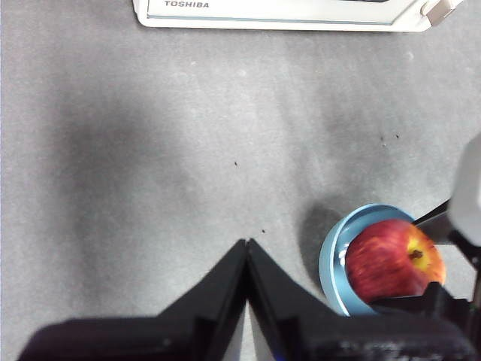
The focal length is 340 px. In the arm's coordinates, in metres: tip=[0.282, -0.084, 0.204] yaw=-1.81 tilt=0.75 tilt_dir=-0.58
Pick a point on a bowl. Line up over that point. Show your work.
Bowl: pixel (334, 259)
Where the gripper would land: (181, 285)
Gap right in the picture ≈ 0.140 m
Gap up in the picture ≈ 0.024 m
Picture right, in the arm's axes = (cos(yaw), sin(yaw)) = (cos(-1.81), sin(-1.81)) = (-0.237, -0.972)
Picture up, in the arm's axes = (-sin(yaw), cos(yaw)) = (0.972, -0.237)
Move = gap right * picture right + gap up * picture up = 0.140 * (-0.237, -0.972) + 0.024 * (0.972, -0.237) = (-0.010, -0.142) m
New position = tip + move = (0.282, -0.084) + (-0.010, -0.142) = (0.272, -0.226) m
Distance to move = sqrt((-0.010)^2 + (-0.142)^2) = 0.142 m
Lined up already (within 0.02 m)? 0.142 >= 0.02, so no
